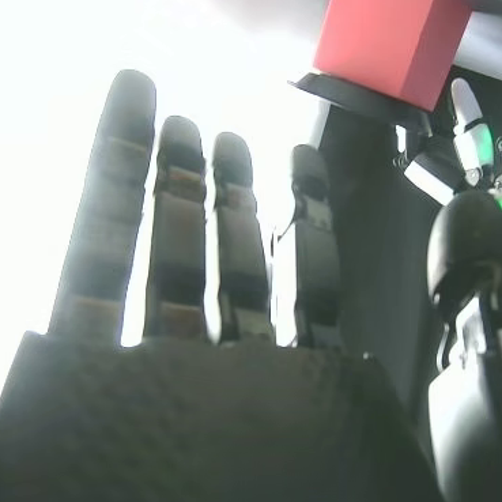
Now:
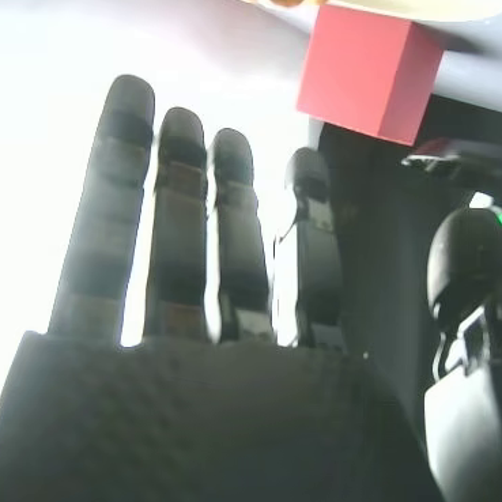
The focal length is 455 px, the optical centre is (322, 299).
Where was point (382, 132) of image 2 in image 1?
[404, 94]
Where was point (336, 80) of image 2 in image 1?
[358, 37]
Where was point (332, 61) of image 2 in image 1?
[355, 17]
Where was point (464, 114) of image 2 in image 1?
[483, 87]
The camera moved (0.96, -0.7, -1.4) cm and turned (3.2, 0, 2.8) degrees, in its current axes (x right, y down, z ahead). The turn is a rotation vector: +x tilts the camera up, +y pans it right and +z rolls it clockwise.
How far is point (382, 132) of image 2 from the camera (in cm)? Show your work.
Same point in image 1: (404, 94)
Lens distortion: small
Corrected for the turn = (404, 94) rotated by (-3.2, 0, -2.8) degrees = (393, 120)
Parallax in y = 120 − 132 = -12 px
Pixels from centre = 120 − 299 = -179 px
Depth = (focal length × move down − pixels from centre × move ahead) ÷ parallax = (455 × (-0.7) − (-179) × (-1.4)) ÷ (-12) = (-318.5 − 250.6) ÷ (-12) = -569.1 ÷ (-12) = 47.4 cm
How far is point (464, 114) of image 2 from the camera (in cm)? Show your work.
Same point in image 1: (483, 87)
Lens distortion: small
Corrected for the turn = (483, 87) rotated by (-3.2, 0, -2.8) degrees = (469, 110)
Parallax in x = 469 − 464 = 5 px, too small to triangulate
Depth ≈ 109.1 cm
